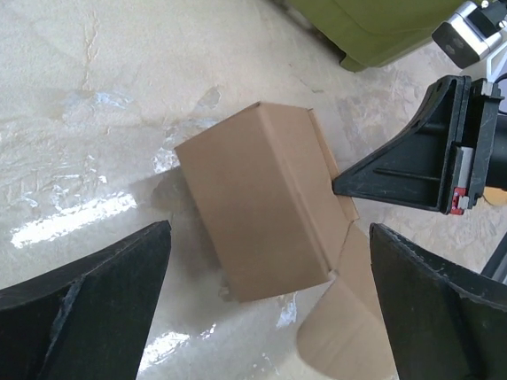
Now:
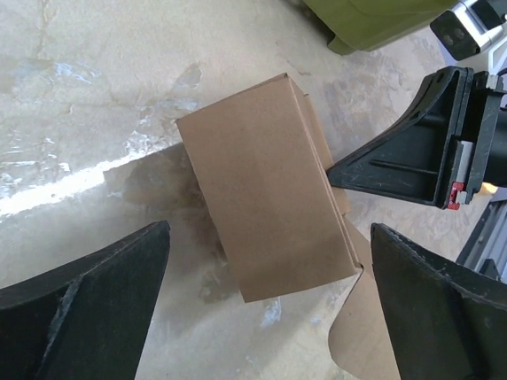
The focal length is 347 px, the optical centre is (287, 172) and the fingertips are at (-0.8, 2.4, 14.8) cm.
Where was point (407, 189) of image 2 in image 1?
[412, 195]
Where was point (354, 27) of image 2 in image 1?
[362, 46]
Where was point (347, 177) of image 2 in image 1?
[353, 186]
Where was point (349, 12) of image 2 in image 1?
[356, 32]
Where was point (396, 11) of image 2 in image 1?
[401, 28]
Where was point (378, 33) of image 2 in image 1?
[386, 49]
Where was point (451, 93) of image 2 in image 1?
[450, 101]
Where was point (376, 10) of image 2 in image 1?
[382, 28]
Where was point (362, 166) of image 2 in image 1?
[367, 175]
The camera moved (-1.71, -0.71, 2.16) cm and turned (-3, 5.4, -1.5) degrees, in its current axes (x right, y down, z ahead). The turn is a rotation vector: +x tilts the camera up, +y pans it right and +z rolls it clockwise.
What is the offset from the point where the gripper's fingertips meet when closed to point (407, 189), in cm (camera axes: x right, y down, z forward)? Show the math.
Match in image 1: (412, 195)
Lens distortion: small
Corrected for the turn = (412, 195) rotated by (3, -5.4, 1.5) degrees = (376, 179)
Disparity in x = 376 − 407 = -31 px
Pixels from centre = 376 − 287 = 89 px
Depth = (focal length × move right − pixels from centre × move ahead) / disparity = (347 × (-1.71) − 89 × 2.16) / (-31) = (-593.37 − 192.24) / (-31) = -785.61 / (-31) = 25.3 cm
Right of the camera = (x − centre x) × depth / focal length = (407 − 287) × 25.3 / 347 = 8.7 cm
Down from the camera = (y − centre y) × depth / focal length = (189 − 172) × 25.3 / 347 = 1.2 cm
Offset = (right, down, depth) − fingertips = (8.7, 1.2, 25.3) − (-0.8, 2.4, 14.8) = (9.5, -1.2, 10.5) cm
If I closed now, would that point be between the fingertips? no
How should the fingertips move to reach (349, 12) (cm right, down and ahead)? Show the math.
Match in image 1: (356, 32)
Lens distortion: small
Corrected for the turn = (356, 32) rotated by (3, -5.4, 1.5) degrees = (328, 14)
Disparity in x = 328 − 349 = -21 px
Pixels from centre = 328 − 287 = 41 px
Depth = (focal length × move right − pixels from centre × move ahead) / disparity = (347 × (-1.71) − 41 × 2.16) / (-21) = (-593.37 − 88.56) / (-21) = -681.93 / (-21) = 32.5 cm
Right of the camera = (x − centre x) × depth / focal length = (349 − 287) × 32.5 / 347 = 5.8 cm
Down from the camera = (y − centre y) × depth / focal length = (12 − 172) × 32.5 / 347 = -15.0 cm
Offset = (right, down, depth) − fingertips = (5.8, -15.0, 32.5) − (-0.8, 2.4, 14.8) = (6.6, -17.4, 17.7) cm
If I closed now, would that point be between the fingertips? no
